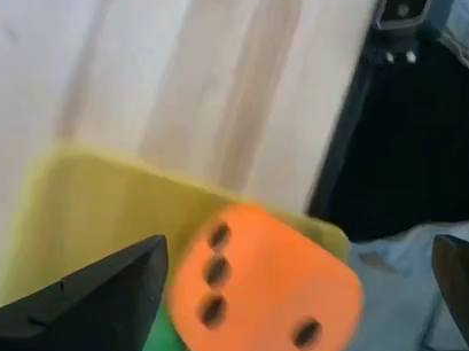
* **lateral and vertical end effector move to the orange-red die at 266,295:** Left 1.2 centimetres, down 5.8 centimetres.
